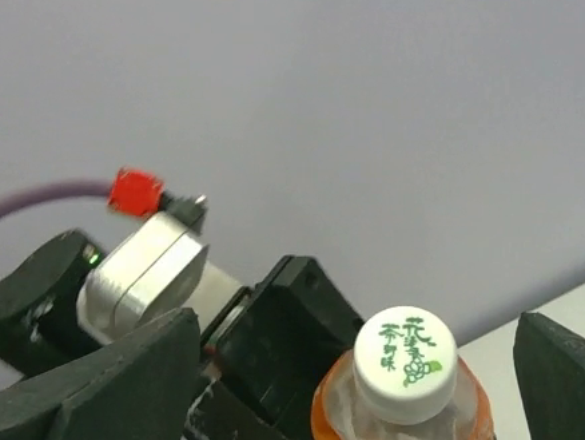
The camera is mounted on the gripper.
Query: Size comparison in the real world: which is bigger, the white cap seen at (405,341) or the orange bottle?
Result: the orange bottle
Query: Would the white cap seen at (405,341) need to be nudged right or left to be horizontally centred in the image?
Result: left
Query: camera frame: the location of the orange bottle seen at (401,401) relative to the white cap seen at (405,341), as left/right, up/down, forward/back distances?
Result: left: 0.1 centimeters, down: 1.6 centimeters and back: 0.5 centimeters
